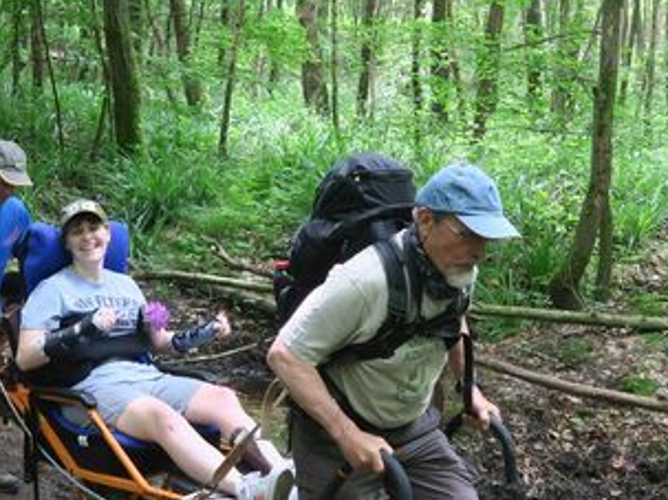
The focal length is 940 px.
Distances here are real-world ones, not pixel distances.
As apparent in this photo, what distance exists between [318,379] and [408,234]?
2.03 ft

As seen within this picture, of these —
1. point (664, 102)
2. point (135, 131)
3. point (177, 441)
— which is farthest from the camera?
point (664, 102)

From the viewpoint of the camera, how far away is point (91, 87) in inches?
611

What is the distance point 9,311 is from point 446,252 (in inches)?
112

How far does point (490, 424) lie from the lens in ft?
12.6

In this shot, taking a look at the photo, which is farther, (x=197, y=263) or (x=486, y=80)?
(x=486, y=80)

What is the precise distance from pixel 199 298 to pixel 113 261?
3.65 m

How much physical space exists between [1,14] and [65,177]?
9.63 feet

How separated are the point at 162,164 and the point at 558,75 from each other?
436cm

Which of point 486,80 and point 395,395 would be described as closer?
point 395,395

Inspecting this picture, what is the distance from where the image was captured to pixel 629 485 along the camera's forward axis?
20.5 ft

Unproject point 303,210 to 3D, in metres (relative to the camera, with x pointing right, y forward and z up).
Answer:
(-0.34, 10.11, 0.42)

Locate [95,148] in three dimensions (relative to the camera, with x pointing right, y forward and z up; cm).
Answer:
(-297, 1148, 127)

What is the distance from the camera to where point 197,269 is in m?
9.17

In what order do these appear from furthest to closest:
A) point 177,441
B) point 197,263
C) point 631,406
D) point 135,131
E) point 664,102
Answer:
point 664,102 > point 135,131 > point 197,263 > point 631,406 > point 177,441

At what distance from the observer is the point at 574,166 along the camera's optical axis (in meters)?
10.5

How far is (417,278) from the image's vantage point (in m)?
3.43

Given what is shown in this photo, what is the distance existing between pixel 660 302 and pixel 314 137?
5.08 m

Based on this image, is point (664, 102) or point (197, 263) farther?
point (664, 102)

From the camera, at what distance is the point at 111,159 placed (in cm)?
1117

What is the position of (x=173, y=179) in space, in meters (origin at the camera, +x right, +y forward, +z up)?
(-1.78, 10.27, 0.78)

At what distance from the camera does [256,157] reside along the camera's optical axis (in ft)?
39.9

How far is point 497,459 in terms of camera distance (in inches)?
260
